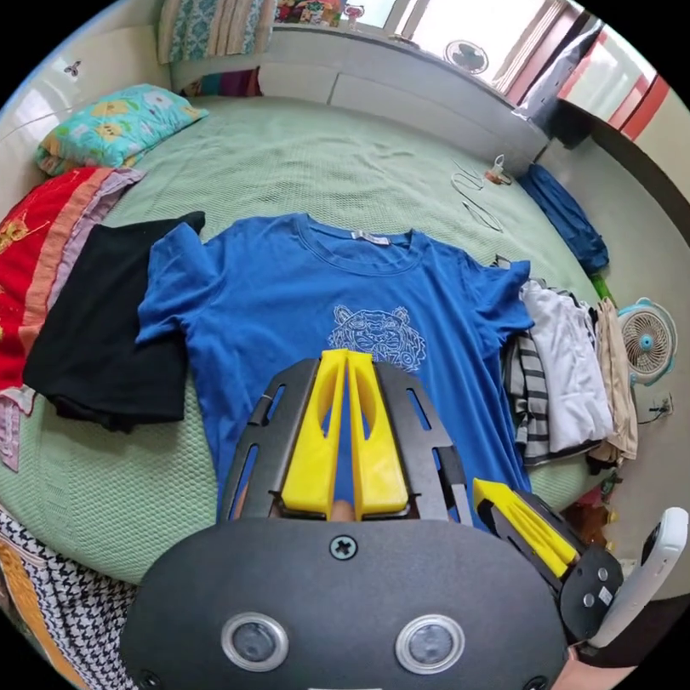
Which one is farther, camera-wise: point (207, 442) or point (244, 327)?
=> Point (244, 327)
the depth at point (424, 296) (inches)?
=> 16.7 in
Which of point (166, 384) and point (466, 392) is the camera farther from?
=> Point (466, 392)
